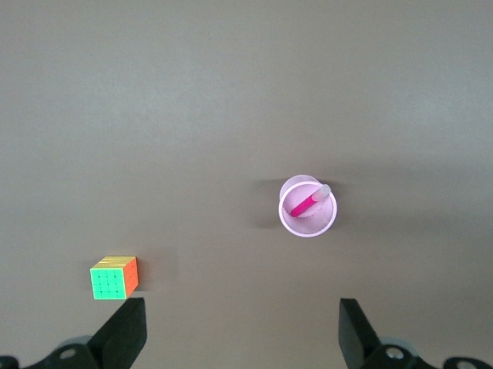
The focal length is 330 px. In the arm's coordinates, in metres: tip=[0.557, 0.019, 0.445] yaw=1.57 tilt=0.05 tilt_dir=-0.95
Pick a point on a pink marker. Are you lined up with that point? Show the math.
Pink marker: at (324, 191)
Going straight down, the gripper lands at: (268, 200)
Error right in the image: about 0.089 m
Error up in the image: about 0.027 m
Image right, in the arm's axes = (cos(yaw), sin(yaw)) = (cos(1.57), sin(1.57)) = (0.001, 1.000)
Image up, in the arm's axes = (-sin(yaw), cos(yaw)) = (-1.000, 0.001)
Move = error right * image right + error up * image up = 0.089 * (0.001, 1.000) + 0.027 * (-1.000, 0.001) = (-0.027, 0.089) m
Goal = tip + move = (0.557, 0.019) + (-0.027, 0.089) = (0.530, 0.108) m
Distance to move = sqrt((-0.027)^2 + 0.089^2) = 0.093 m
Lined up (within 0.02 m)? 0.093 >= 0.02, so no
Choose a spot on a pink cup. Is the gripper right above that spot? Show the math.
Pink cup: at (314, 221)
Going straight down, the gripper lands at: (268, 200)
Error right in the image: about 0.083 m
Error up in the image: about -0.033 m
Image right, in the arm's axes = (cos(yaw), sin(yaw)) = (cos(1.57), sin(1.57)) = (0.001, 1.000)
Image up, in the arm's axes = (-sin(yaw), cos(yaw)) = (-1.000, 0.001)
Move = error right * image right + error up * image up = 0.083 * (0.001, 1.000) + (-0.033) * (-1.000, 0.001) = (0.033, 0.083) m
Goal = tip + move = (0.557, 0.019) + (0.033, 0.083) = (0.590, 0.102) m
Distance to move = sqrt(0.033^2 + 0.083^2) = 0.089 m
Lined up (within 0.02 m)? 0.089 >= 0.02, so no
